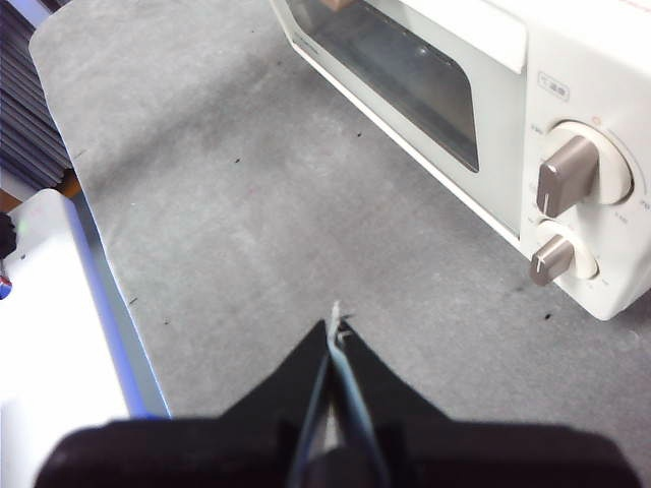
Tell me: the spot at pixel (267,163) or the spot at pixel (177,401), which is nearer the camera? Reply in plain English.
Should be the spot at pixel (177,401).

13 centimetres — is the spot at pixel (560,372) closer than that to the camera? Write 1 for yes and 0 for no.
0

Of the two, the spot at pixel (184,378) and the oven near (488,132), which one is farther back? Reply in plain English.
It's the spot at pixel (184,378).

